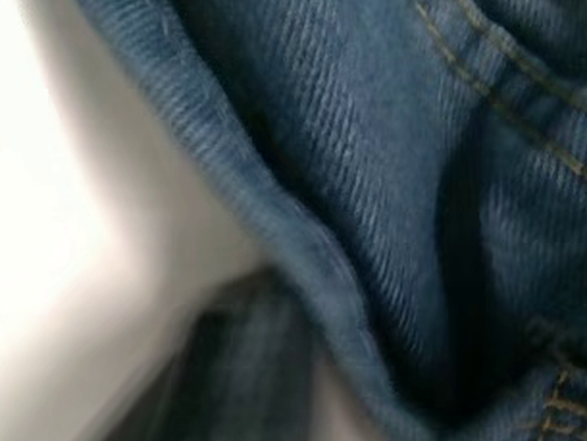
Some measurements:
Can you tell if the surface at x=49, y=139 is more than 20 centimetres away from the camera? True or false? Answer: False
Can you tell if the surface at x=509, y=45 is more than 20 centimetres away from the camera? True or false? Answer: False
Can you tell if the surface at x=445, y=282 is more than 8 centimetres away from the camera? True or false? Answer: True
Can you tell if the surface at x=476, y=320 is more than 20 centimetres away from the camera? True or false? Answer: False
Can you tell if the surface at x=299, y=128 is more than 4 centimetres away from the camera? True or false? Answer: True
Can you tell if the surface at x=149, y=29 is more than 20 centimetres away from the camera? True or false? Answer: False
